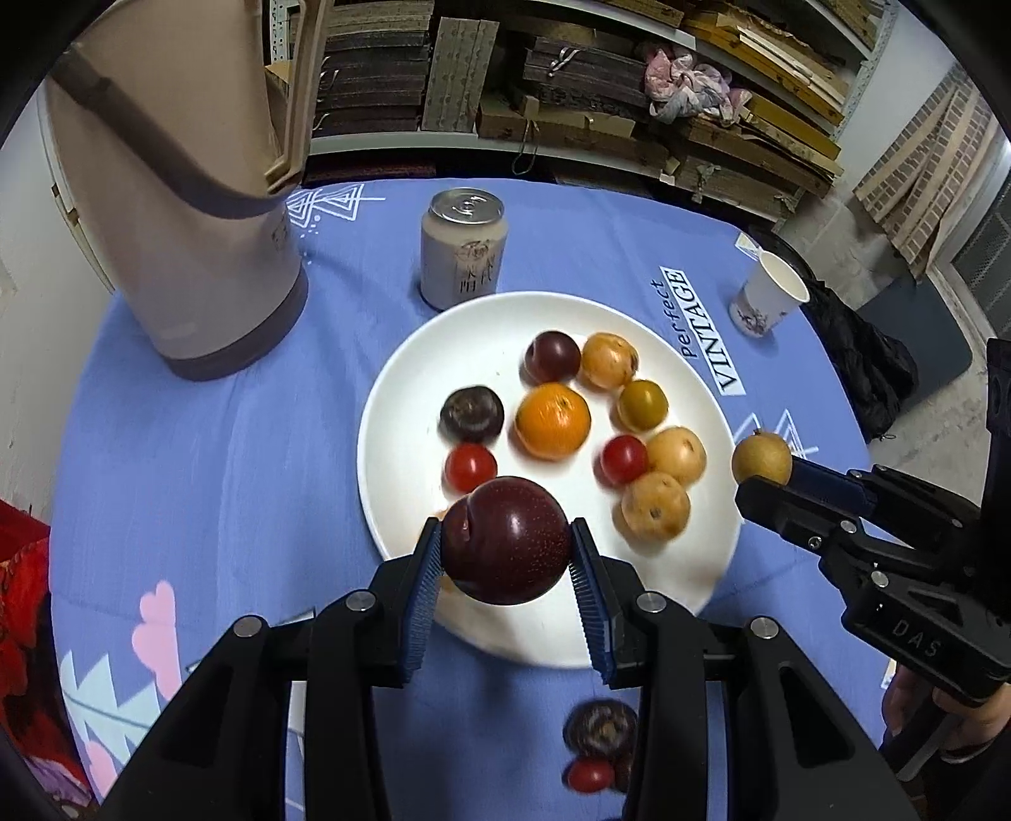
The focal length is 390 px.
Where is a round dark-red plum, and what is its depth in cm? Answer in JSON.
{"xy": [505, 549], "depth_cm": 9.9}
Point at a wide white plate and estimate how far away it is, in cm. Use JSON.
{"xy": [404, 386], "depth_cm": 24.1}
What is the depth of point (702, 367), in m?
0.332
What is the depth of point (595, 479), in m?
0.255
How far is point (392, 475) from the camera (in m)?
0.219
